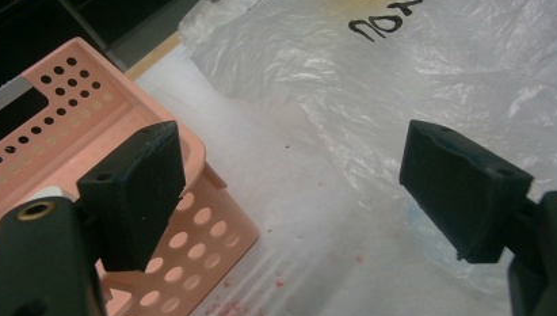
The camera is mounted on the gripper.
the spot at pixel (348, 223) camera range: 16.8 cm
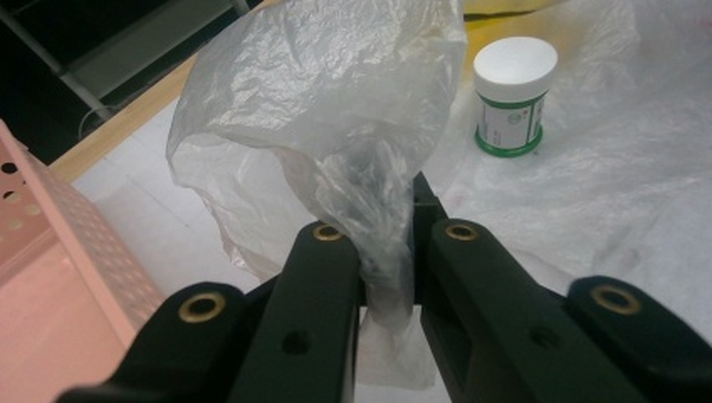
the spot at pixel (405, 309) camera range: 8.8 cm
